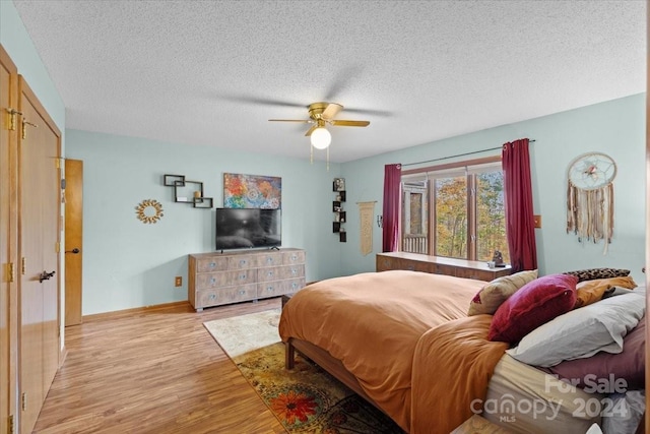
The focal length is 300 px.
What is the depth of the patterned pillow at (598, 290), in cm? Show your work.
Opposite edges: (576, 302), (635, 283)
Real span ≈ 33.9 cm
Span in the image = √((635 − 576)² + (302 − 283)²) = 62 px
Distance = focal length × real span ÷ span in the image = 300 × 33.9 ÷ 62 = 164.0 cm
